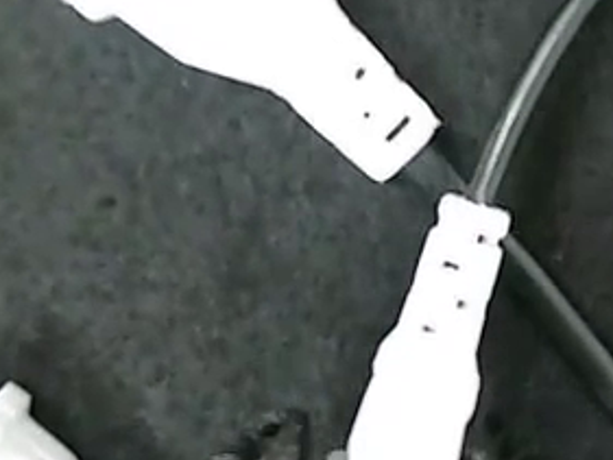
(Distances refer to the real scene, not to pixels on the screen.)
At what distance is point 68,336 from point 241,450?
2.9 centimetres

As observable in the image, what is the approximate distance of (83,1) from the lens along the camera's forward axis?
0.349ft

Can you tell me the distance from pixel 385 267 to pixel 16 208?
0.152 feet

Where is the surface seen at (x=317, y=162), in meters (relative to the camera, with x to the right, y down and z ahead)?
(0.001, -0.008, 0.119)

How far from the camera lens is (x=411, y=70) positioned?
114 millimetres

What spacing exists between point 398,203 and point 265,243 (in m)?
0.017

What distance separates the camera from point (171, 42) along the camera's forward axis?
4.28 inches

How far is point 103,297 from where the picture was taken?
0.129 metres

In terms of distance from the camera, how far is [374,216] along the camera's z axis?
0.394ft

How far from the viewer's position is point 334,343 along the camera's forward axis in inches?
4.96

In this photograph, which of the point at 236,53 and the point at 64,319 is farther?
the point at 64,319

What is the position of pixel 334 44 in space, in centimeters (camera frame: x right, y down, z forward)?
(0.3, -2.0, 10.7)

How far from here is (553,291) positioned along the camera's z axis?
0.388 feet

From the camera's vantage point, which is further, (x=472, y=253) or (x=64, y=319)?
(x=64, y=319)

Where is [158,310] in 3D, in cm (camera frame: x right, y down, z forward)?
(-1.9, 1.0, 12.9)

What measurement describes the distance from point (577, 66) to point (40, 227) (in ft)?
0.223

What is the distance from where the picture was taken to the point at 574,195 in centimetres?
11.5

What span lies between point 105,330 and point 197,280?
0.015 metres

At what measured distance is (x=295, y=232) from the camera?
122mm

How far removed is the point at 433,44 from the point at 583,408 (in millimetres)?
50
